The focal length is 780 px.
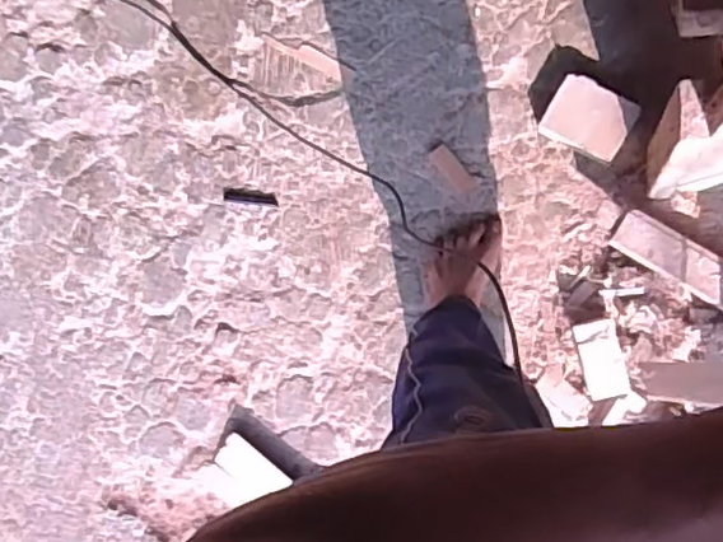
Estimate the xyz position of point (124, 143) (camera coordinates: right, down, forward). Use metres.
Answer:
(-0.413, -0.223, 1.350)

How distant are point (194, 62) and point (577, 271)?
73.3cm

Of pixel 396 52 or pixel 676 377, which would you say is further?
pixel 396 52

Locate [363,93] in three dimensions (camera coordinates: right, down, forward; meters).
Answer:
(0.003, -0.295, 1.286)

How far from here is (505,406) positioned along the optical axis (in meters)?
0.704

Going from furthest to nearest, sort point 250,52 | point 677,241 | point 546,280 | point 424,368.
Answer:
1. point 250,52
2. point 546,280
3. point 677,241
4. point 424,368

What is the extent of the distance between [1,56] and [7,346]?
52.5 centimetres

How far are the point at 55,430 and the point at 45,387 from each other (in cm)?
7.6

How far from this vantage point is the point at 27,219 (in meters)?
1.364

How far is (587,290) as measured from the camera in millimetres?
1180

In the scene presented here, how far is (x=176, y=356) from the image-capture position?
1306mm

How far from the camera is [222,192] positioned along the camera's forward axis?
1.319 meters

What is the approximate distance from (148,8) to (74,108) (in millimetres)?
219

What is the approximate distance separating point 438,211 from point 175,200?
0.451 m

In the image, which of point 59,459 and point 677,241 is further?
point 59,459

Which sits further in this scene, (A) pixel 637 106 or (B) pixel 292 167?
(B) pixel 292 167

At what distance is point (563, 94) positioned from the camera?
1174 millimetres

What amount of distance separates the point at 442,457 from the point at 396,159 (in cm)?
100.0

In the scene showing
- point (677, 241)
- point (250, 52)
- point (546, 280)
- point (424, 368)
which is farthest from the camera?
point (250, 52)

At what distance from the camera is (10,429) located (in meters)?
1.335

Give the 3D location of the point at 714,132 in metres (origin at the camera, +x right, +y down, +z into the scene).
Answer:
(0.407, -0.159, 0.894)

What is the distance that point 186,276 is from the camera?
1.313 metres

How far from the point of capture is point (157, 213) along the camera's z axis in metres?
1.330
